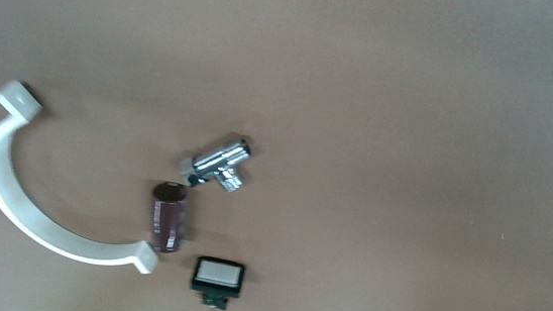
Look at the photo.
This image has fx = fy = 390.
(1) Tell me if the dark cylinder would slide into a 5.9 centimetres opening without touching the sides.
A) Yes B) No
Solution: A
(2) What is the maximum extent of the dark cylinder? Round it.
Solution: 7 centimetres.
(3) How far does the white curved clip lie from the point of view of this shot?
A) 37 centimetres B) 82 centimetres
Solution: A
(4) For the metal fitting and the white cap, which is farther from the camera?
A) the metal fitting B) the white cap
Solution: B
